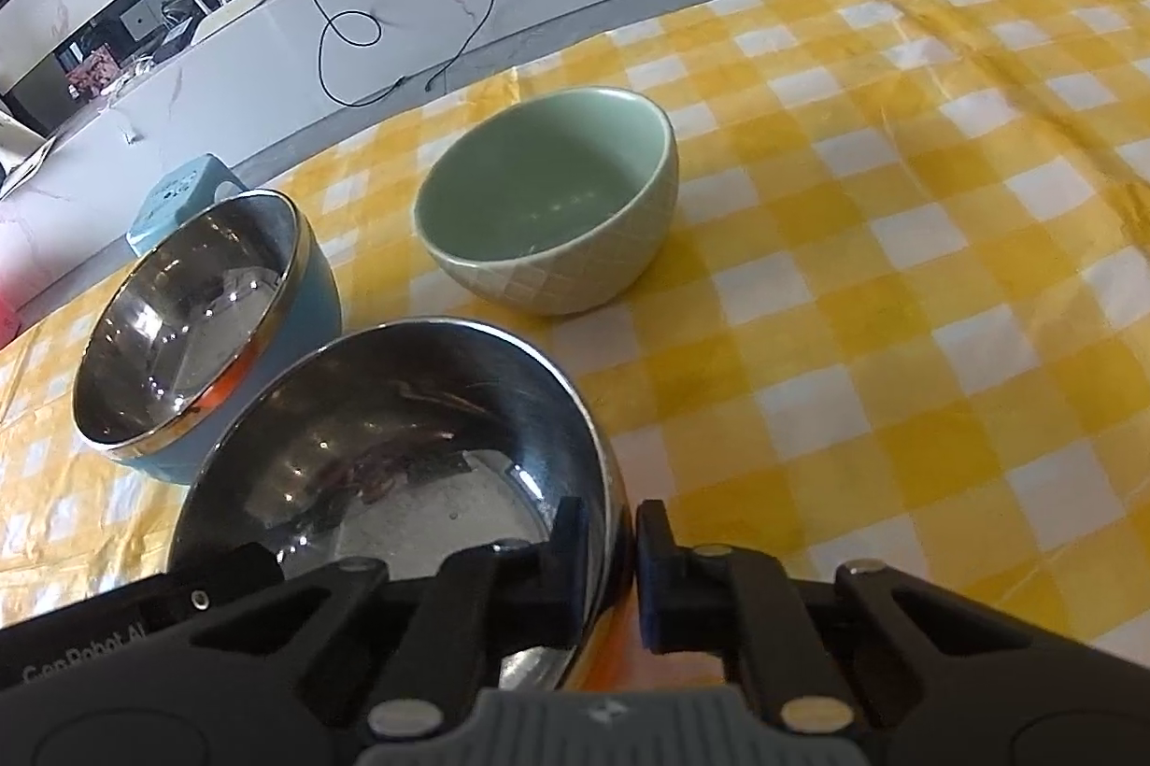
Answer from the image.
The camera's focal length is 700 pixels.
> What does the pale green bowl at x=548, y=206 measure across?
about 3.6 in
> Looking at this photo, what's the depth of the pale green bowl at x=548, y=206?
about 11.1 in
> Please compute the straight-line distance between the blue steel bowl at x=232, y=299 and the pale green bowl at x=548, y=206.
about 5.6 in
